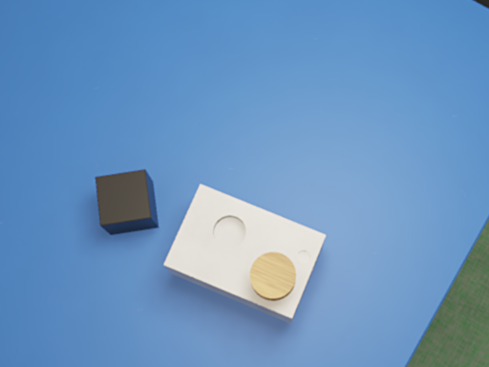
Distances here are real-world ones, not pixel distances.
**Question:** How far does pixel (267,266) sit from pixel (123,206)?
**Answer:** 16.3 cm

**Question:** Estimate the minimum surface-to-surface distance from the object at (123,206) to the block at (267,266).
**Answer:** 3.4 cm

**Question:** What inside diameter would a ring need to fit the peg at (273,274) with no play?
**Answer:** 4.3 cm

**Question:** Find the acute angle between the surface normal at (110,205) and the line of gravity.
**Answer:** 0°

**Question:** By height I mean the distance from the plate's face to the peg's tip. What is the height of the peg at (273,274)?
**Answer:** 2.3 cm

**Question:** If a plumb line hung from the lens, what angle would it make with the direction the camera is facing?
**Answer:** 15°

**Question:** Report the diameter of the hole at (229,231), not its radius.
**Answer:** 3.2 cm

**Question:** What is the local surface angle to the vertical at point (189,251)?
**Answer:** 90°

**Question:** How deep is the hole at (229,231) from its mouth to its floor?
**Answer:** 1.0 cm

